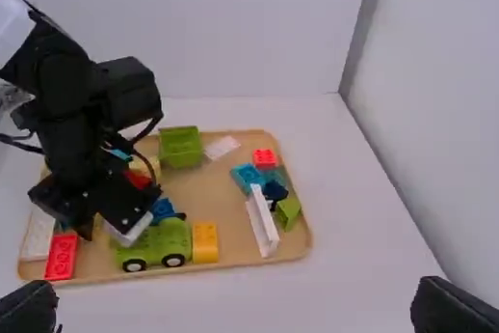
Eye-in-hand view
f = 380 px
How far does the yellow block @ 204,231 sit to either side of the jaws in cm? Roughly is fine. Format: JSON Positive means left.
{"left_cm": 4}
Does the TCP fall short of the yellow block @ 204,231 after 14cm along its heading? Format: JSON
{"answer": true}
